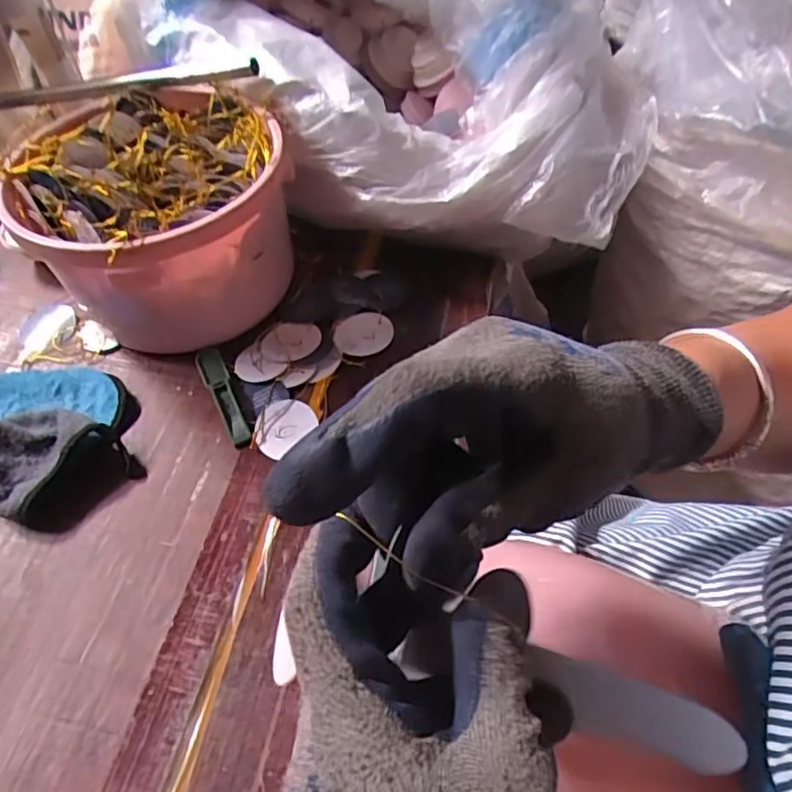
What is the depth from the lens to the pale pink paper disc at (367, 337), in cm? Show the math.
Opposite edges: (332, 335), (394, 335)
Physical span parallel to the image plane ≈ 5.6 cm
Apparent span = 394 - 332 = 62 px
Focal length ≈ 600 px
Depth = focal length · physical span / apparent span = 600 · 5.6 / 62 = 54.2 cm
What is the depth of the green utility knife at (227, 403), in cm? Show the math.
Opposite edges: (204, 349), (245, 446)
Physical span parallel to the image plane ≈ 8.8 cm
Apparent span = √((245 - 204)² + (446 - 349)²) = 105 px
Depth = focal length · physical span / apparent span = 600 · 8.8 / 105 = 50.3 cm
